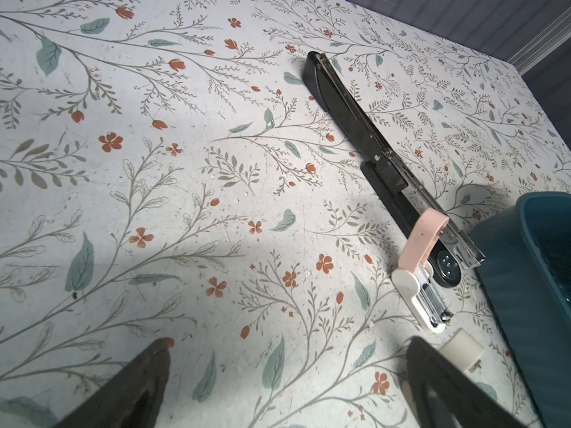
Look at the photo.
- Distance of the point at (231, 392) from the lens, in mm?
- 156 mm from the camera.
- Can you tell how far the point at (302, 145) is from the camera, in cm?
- Estimated at 25.9 cm.
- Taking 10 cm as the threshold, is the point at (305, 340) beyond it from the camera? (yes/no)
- yes
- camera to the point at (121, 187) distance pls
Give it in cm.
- About 18.1 cm from the camera.
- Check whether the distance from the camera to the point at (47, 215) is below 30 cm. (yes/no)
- yes
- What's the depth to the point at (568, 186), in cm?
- About 44.2 cm from the camera.
